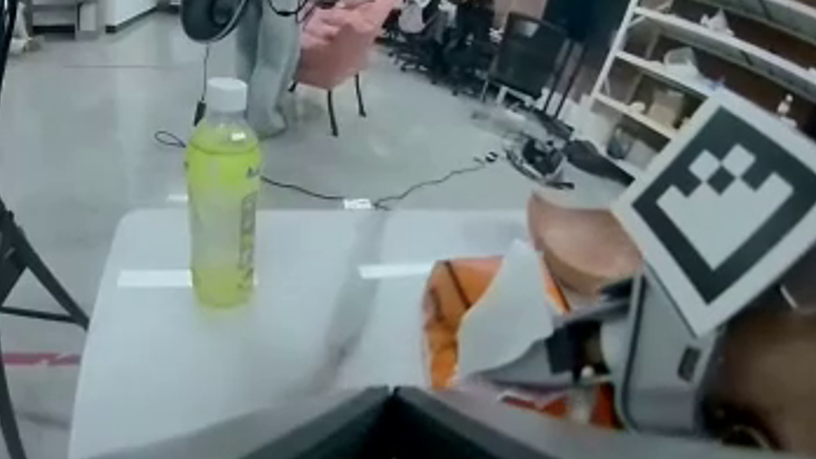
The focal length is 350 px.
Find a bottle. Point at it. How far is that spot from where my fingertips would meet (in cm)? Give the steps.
Where the fingertips would meet: at (410, 374), depth ≈ 11.0 cm
Bottle: at (221, 160), depth ≈ 24.5 cm
Ahead = object depth − fingertip depth = 24.5 − 11.0 = 13.5 cm
Right of the fingertips ≈ -12.9 cm
Down from the fingertips ≈ -9.2 cm
Distance = √(ahead² + right² + down²) = √(13.5² + (-12.9)² + (-9.2)²) = 20.8 cm
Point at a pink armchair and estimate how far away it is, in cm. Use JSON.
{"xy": [341, 36], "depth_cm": 168.8}
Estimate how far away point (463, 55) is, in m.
3.847
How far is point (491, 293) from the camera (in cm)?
19.2
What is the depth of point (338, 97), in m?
2.546
